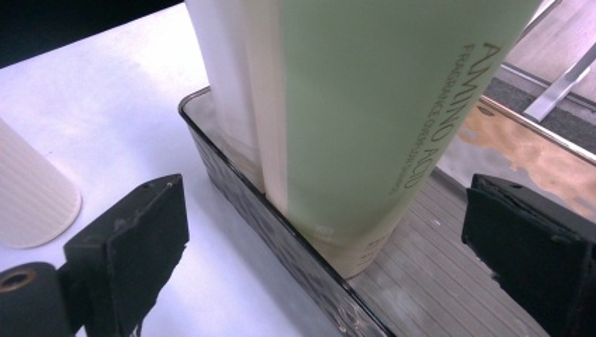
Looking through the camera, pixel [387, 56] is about 7 cm away.
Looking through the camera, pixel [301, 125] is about 9 cm away.
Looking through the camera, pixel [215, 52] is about 14 cm away.
